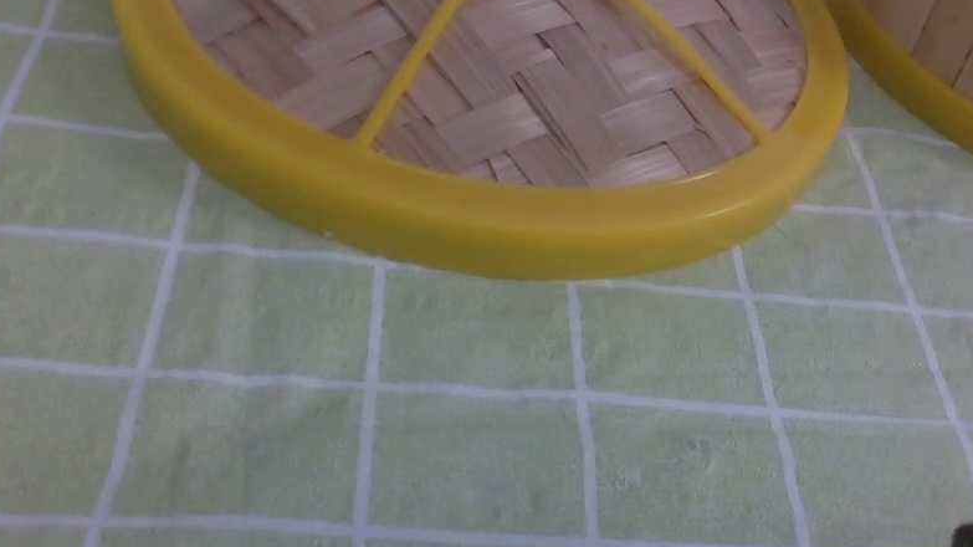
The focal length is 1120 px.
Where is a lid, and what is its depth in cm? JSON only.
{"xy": [500, 18], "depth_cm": 30.2}
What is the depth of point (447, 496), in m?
0.231
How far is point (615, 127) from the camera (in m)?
0.294
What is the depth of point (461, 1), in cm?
30.1
